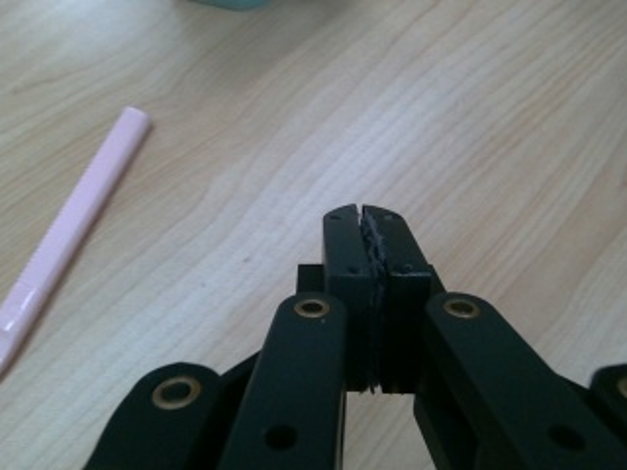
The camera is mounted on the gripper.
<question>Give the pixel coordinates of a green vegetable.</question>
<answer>no green vegetable visible</answer>
<question>how far away is the spot at column 608, row 337 from the camera in this shot
I need it in cm.</question>
<answer>roughly 17.2 centimetres</answer>
<question>Is the spot at column 38, row 263 out past 30 centimetres from the camera? Reply YES or NO.</question>
<answer>NO</answer>
<question>what is distance between the thin pink stick located at column 57, row 265 and the spot at column 594, row 351
I need it in cm.</question>
<answer>roughly 21.9 centimetres</answer>
